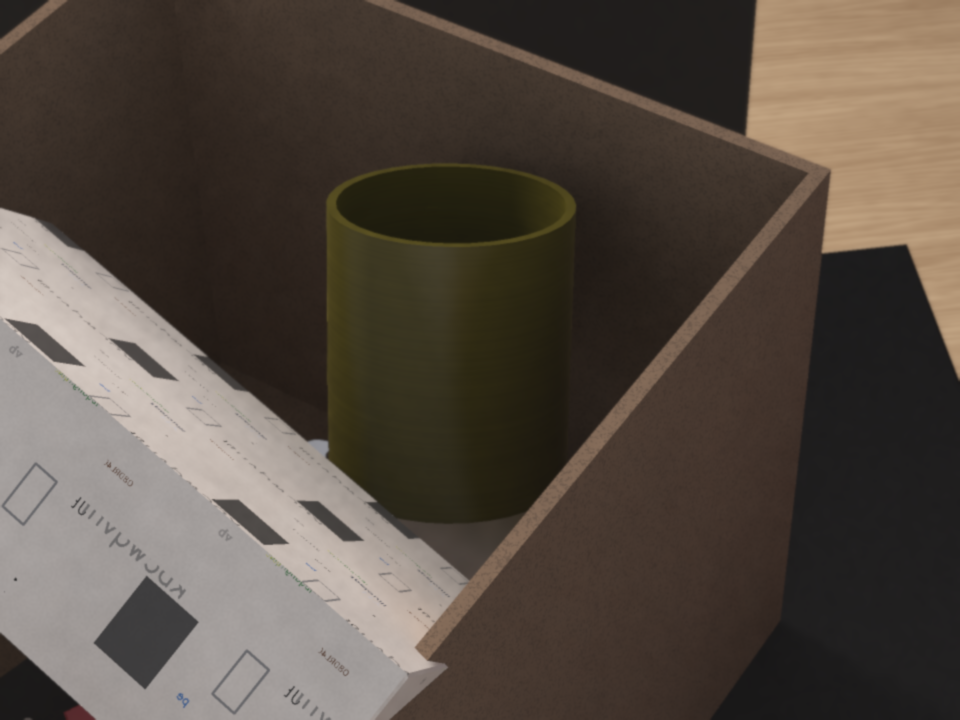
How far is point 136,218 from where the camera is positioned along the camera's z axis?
2.957ft

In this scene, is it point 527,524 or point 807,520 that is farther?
point 807,520

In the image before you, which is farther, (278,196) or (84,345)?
(278,196)

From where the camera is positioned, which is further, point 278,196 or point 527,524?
point 278,196

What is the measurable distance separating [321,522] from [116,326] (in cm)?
9.3

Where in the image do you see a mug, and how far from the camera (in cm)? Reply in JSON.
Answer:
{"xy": [449, 338], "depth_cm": 74.3}

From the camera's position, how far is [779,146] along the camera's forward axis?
8.088ft

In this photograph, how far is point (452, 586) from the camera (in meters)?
0.727

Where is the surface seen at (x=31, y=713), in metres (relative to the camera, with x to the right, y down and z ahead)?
(-0.149, 0.118, 0.812)

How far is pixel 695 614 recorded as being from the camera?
80.6cm

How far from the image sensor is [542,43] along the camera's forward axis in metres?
1.344

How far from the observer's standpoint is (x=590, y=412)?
881mm

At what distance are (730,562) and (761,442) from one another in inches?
1.87

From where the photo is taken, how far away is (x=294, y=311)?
0.946 meters

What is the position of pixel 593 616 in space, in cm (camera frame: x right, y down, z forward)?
(3.3, 7.5, 71.7)

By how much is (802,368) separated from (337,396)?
0.154m

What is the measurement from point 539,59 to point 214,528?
24.6cm

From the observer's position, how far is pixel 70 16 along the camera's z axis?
0.818m
